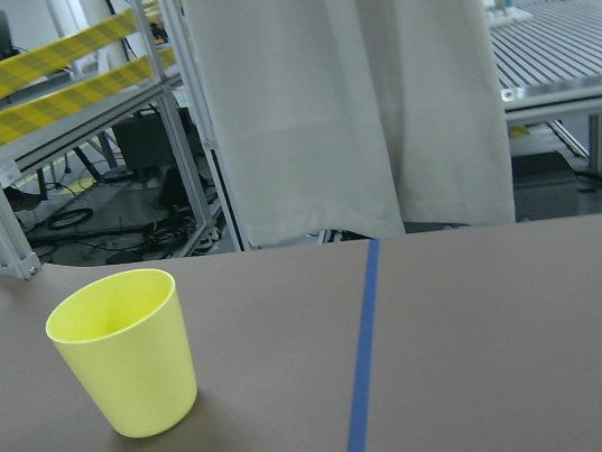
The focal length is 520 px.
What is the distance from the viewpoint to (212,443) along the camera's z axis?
324 millimetres

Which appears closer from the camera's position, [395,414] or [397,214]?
[395,414]

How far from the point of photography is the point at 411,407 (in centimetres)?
32.2

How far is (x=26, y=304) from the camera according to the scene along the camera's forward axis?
585mm

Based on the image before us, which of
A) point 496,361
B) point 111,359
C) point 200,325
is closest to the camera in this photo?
point 111,359

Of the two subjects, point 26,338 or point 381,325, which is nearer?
point 381,325

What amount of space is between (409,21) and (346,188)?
0.668 ft

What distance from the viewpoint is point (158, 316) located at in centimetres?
31.8

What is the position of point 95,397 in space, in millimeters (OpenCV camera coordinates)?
(-130, 109, 331)

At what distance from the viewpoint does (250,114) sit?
0.642 metres

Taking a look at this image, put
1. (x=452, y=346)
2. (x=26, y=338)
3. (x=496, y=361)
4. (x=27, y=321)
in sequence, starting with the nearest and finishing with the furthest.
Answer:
(x=496, y=361), (x=452, y=346), (x=26, y=338), (x=27, y=321)

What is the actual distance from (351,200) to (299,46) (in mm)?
193

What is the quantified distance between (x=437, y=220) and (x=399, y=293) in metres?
0.204

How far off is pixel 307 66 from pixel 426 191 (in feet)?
0.679

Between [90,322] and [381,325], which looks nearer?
[90,322]

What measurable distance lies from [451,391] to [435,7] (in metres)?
0.412

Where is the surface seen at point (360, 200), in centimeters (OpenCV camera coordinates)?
(7.3, -3.2, 63.8)

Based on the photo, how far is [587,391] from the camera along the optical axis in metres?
0.306

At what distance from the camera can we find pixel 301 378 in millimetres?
371

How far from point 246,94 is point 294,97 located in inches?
2.32

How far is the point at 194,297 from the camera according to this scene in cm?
52.0

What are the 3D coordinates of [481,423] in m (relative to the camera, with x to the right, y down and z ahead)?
(0.104, 0.114, 0.299)

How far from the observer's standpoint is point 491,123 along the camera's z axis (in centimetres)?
57.6
